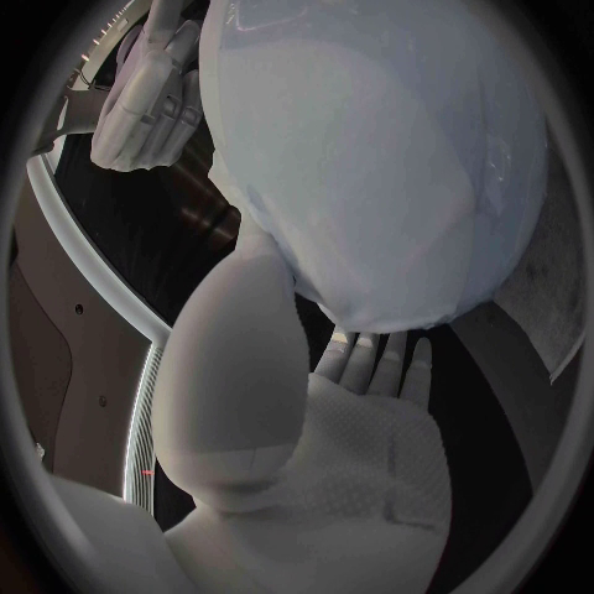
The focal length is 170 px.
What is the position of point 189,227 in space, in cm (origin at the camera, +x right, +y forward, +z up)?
(-92.0, 118.9, 47.5)

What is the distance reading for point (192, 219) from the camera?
1168mm

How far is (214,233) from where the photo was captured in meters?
1.275

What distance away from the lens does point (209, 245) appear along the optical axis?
1301mm

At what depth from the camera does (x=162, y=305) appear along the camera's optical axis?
4.539 feet

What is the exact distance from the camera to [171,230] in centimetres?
114.4

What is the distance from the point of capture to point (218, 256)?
52.88 inches

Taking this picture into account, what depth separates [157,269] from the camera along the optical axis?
123.0cm

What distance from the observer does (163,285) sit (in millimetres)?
1309

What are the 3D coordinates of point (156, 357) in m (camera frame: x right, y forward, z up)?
(-1.430, 1.275, -0.481)

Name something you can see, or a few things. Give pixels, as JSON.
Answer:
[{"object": "pale blue balloon", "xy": [371, 162]}]
